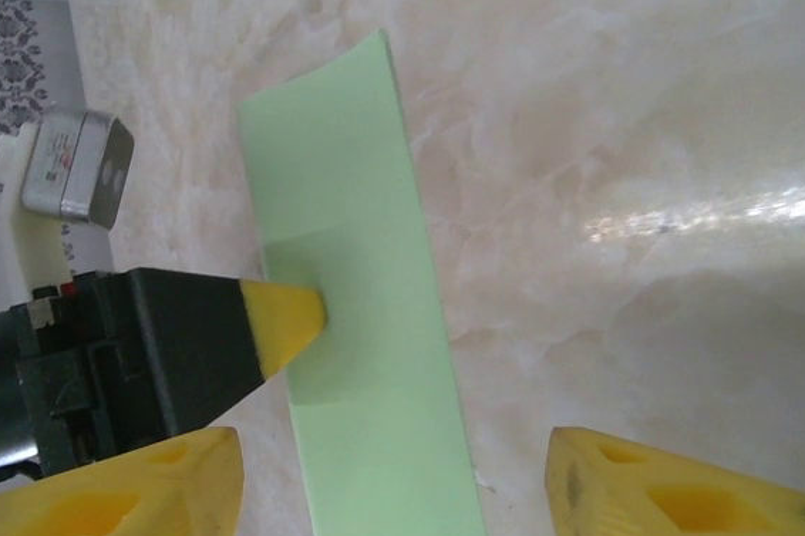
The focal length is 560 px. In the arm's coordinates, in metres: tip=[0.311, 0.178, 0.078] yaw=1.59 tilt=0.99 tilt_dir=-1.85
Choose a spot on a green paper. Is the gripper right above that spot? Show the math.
Green paper: at (329, 167)
Going straight down, the gripper lands at: (629, 359)
Gap right in the picture: about -0.136 m
Gap up in the picture: about 0.038 m
Picture right, in the arm's axes = (cos(yaw), sin(yaw)) = (cos(1.59), sin(1.59)) = (-0.019, 1.000)
Picture up, in the arm's axes = (-sin(yaw), cos(yaw)) = (-1.000, -0.019)
Move = gap right * picture right + gap up * picture up = -0.136 * (-0.019, 1.000) + 0.038 * (-1.000, -0.019) = (-0.035, -0.137) m
New position = tip + move = (0.311, 0.178) + (-0.035, -0.137) = (0.276, 0.041) m
Length of the move = sqrt((-0.035)^2 + (-0.137)^2) = 0.141 m
Lined up (within 0.02 m)? 0.141 >= 0.02, so no
